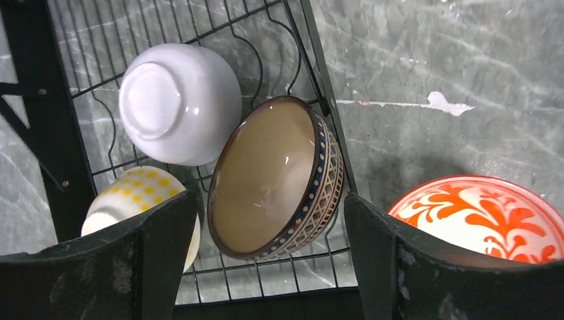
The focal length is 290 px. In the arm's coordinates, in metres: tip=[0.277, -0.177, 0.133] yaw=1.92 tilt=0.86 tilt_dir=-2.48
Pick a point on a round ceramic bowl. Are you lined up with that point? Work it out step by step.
Round ceramic bowl: pixel (277, 180)
Going straight down, the gripper lands at: (299, 180)
Error right in the picture: about -0.019 m
Error up in the picture: about -0.002 m
Picture right, in the arm's axes = (cos(yaw), sin(yaw)) = (cos(1.92), sin(1.92)) = (-0.342, 0.940)
Picture up, in the arm's axes = (-sin(yaw), cos(yaw)) = (-0.940, -0.342)
Move = error right * picture right + error up * picture up = -0.019 * (-0.342, 0.940) + (-0.002) * (-0.940, -0.342) = (0.008, -0.017) m
Goal = tip + move = (0.277, -0.177) + (0.008, -0.017) = (0.285, -0.194) m
Length of the move = sqrt(0.008^2 + (-0.017)^2) = 0.019 m
Lined up (within 0.02 m)? 0.019 < 0.02, so yes
